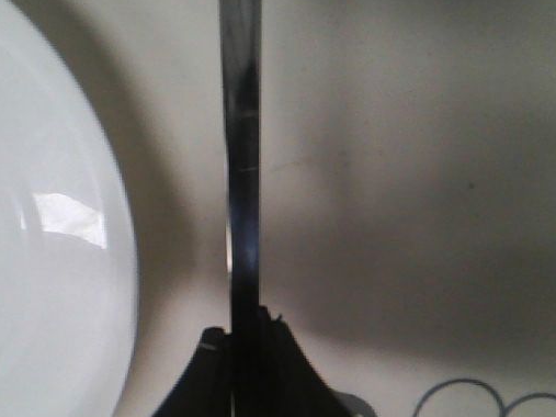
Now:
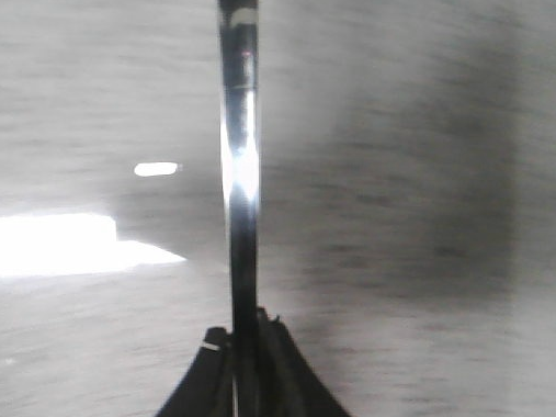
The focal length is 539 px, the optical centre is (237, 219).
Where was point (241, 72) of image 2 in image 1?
moved
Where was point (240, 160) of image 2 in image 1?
moved
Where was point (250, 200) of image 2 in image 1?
moved
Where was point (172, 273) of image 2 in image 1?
out of view
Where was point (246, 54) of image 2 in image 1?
moved
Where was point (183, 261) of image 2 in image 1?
out of view
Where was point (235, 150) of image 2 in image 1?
moved
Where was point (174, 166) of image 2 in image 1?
out of view
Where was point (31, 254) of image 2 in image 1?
out of view
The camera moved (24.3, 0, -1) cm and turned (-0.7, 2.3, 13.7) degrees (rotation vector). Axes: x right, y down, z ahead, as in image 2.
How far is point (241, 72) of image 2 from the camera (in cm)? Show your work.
Same point in image 1: it moved, so can't triangulate
Estimated depth ≈ 8.5 cm
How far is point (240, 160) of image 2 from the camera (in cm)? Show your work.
Same point in image 1: it moved, so can't triangulate
Estimated depth ≈ 9.2 cm
